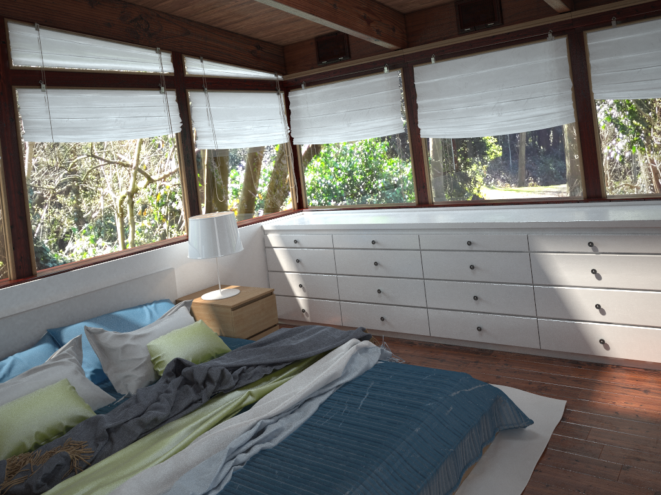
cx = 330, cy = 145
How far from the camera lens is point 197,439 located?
91.0 inches

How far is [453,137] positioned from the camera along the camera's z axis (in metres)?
4.53

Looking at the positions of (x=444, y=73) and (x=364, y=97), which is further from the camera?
(x=364, y=97)

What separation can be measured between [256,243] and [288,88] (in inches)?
63.4

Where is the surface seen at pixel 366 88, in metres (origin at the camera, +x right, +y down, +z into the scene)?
(0.32, -0.50, 5.00)

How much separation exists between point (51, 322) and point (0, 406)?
86 centimetres

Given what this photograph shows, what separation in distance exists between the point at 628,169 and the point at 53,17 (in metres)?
4.06

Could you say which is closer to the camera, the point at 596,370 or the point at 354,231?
the point at 596,370

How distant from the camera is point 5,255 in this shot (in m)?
3.39

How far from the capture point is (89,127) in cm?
385

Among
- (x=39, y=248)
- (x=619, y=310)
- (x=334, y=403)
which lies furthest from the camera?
(x=39, y=248)

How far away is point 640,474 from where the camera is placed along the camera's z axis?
234cm

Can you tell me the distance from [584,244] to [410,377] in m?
1.39

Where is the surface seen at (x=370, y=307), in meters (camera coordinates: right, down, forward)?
(0.31, 1.25, 4.35)

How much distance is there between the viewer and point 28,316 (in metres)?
3.29

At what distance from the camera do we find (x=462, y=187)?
4.61m

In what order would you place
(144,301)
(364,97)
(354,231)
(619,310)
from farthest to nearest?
(364,97)
(354,231)
(144,301)
(619,310)

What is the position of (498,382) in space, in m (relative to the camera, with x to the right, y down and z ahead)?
(0.99, 1.40, 3.33)

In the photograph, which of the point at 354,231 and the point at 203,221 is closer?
the point at 203,221

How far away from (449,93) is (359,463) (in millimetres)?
3024

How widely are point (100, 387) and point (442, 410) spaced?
1.92 metres

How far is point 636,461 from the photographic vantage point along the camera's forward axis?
2.42 meters

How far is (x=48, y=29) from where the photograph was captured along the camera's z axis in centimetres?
371
